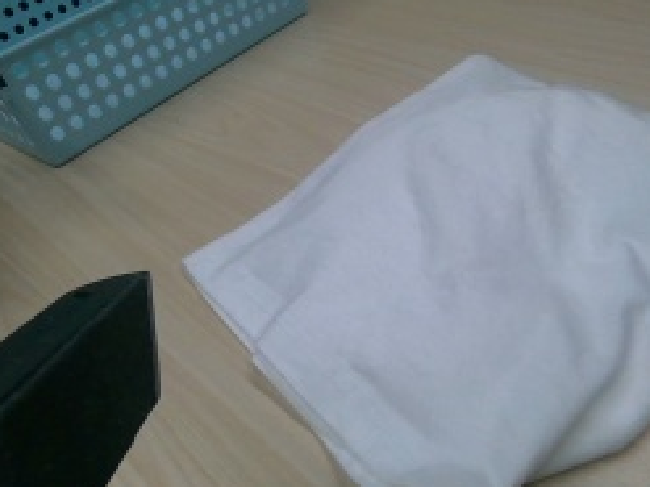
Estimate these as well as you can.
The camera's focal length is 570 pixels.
Could you estimate how far the basket at pixel [101, 46] is from the camera, in mm? Leave out the unit. 403
Is the cloth at pixel [514, 261] less than 460 mm away from where the picture was taken? Yes or no? Yes
Checking: how far is the basket at pixel [101, 46] from the cloth at pixel [514, 261], in mm? Leave out the unit. 323
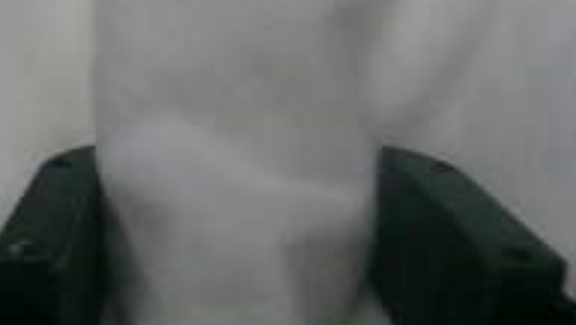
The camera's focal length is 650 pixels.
Could you estimate how far point [490, 31] is from the camera, in mm? Leave out the unit. 91
Is point [216, 272] less than 30 mm away from where the picture was taken? Yes or no? No
Checking: how far is point [305, 204] from point [222, 108], in mm? Leave out the unit. 15
